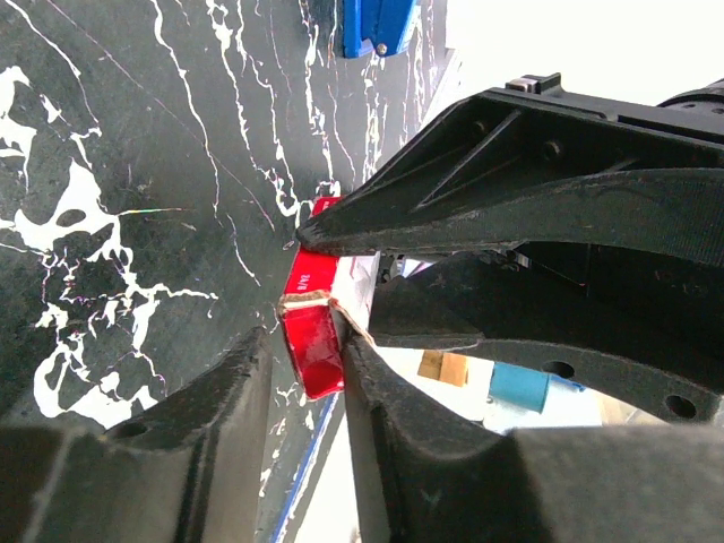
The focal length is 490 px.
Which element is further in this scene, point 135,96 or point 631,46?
point 631,46

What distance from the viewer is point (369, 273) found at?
0.549 ft

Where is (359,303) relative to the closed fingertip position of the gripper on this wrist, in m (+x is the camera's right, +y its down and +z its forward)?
(0.017, -0.009, 0.002)

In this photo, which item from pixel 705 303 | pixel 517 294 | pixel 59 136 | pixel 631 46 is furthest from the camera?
pixel 631 46

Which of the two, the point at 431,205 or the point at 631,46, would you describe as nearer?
the point at 431,205

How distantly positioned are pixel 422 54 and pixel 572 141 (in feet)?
1.229

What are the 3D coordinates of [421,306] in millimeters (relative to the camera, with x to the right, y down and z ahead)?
(21, 12, 179)

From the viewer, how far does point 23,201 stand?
0.114 meters

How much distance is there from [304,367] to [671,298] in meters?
0.109

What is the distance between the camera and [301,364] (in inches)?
5.66

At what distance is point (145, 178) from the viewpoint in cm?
15.4

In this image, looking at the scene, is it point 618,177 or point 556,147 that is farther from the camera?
point 556,147

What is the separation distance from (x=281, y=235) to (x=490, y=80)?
519 millimetres

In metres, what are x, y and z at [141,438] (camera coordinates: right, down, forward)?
(-0.018, 0.013, 0.037)

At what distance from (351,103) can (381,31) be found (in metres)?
0.052

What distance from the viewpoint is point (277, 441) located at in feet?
1.054

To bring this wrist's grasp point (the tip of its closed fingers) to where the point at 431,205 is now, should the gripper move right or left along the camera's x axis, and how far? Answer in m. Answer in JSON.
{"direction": "right", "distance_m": 0.038}

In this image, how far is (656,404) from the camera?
0.152m

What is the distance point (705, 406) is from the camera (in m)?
0.142

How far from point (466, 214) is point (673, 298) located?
6.6cm

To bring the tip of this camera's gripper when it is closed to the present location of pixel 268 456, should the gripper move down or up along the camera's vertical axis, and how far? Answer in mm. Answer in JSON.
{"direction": "down", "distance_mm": 101}

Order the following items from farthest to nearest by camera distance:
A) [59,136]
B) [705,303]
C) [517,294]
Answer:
1. [517,294]
2. [705,303]
3. [59,136]

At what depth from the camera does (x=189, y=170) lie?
6.91 inches

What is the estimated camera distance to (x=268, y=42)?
0.691 ft

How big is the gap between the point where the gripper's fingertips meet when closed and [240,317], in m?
0.098

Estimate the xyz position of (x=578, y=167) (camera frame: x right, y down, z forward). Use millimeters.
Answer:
(62, -30, 148)

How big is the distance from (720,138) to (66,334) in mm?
182
